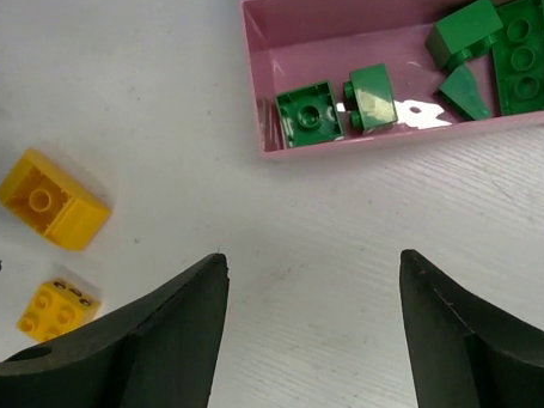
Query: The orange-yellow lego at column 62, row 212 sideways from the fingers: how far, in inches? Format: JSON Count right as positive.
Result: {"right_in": -5.9}
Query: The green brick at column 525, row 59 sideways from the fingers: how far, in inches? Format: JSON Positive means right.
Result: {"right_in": 4.5}
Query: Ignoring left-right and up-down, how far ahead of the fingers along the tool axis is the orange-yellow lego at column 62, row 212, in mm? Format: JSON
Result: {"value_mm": 89}
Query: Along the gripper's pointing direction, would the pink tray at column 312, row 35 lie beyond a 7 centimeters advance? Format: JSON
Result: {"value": true}
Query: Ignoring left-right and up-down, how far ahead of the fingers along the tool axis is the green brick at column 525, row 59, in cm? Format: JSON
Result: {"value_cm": 14.8}
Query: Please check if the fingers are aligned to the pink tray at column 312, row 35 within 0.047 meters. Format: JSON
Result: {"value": true}
